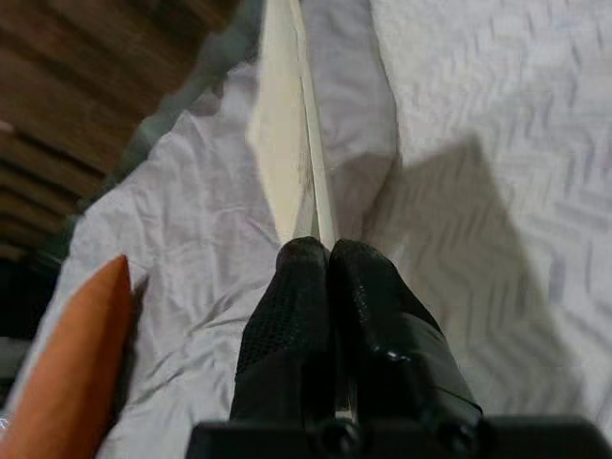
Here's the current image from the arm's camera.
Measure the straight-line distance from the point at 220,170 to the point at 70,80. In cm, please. About 51.0 cm
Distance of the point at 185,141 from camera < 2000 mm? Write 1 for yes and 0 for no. 1
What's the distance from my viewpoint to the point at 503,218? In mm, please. About 267 mm
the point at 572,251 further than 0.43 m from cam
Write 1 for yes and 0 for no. 0
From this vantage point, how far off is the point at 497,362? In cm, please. About 22.7 cm
